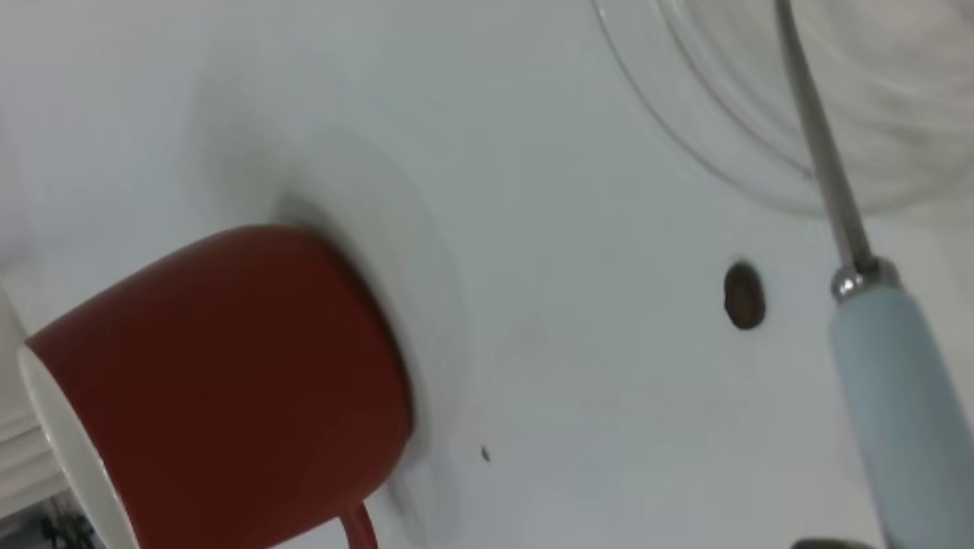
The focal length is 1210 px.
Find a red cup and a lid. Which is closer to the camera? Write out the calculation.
Red cup: at (247, 404), depth ≈ 32.2 cm
Lid: at (650, 94), depth ≈ 21.0 cm
Compare the depths: 21.0 < 32.2
Answer: lid
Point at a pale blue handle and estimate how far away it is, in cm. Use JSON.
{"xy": [933, 474], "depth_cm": 11.0}
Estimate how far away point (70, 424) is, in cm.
36.9
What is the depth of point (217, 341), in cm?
32.3
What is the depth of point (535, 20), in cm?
22.9
